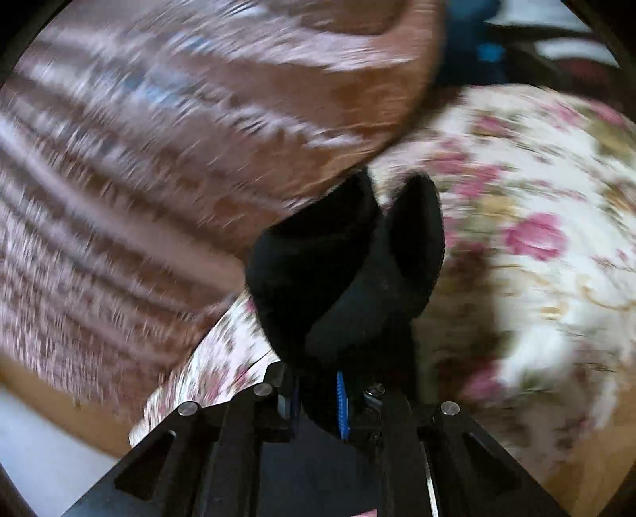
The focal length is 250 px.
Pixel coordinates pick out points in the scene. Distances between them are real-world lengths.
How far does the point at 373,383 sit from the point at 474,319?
16.2 cm

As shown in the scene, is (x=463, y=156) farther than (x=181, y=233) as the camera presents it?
No

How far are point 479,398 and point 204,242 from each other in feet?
1.967

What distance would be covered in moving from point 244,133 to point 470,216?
41.2 centimetres

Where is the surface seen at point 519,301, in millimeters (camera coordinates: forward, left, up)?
(153, -172, -21)

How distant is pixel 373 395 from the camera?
7.4cm

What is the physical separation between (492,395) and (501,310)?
73 millimetres

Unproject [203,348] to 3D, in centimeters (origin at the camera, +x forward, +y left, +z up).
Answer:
(64.1, 33.0, -21.0)

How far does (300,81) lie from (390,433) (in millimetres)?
414

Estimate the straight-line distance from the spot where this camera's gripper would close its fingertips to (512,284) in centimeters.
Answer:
18.0

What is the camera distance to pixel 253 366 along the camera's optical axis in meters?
0.414

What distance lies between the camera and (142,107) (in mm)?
316

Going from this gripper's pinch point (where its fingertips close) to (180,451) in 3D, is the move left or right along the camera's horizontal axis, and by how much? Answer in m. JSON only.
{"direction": "left", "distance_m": 0.037}

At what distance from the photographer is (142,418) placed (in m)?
0.827

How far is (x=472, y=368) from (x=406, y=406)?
0.480 feet

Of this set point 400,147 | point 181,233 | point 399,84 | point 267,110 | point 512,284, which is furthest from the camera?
point 181,233

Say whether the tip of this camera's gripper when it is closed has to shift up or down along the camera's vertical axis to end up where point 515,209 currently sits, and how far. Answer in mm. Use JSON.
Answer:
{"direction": "up", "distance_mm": 109}

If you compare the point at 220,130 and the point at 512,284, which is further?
the point at 220,130

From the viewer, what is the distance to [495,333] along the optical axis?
162 millimetres

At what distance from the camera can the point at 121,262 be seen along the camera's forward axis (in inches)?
19.25

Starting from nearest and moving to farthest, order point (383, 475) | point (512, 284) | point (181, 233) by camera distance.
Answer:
point (383, 475)
point (512, 284)
point (181, 233)

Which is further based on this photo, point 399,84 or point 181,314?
point 181,314

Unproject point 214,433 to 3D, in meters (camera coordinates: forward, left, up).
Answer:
(0.063, 0.033, -0.051)

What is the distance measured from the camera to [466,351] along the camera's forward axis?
0.578 feet

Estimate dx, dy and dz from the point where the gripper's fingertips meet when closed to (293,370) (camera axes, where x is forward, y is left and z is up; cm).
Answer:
(-3.6, 1.0, -0.1)

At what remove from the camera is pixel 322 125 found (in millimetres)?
390

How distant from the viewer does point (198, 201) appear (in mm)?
488
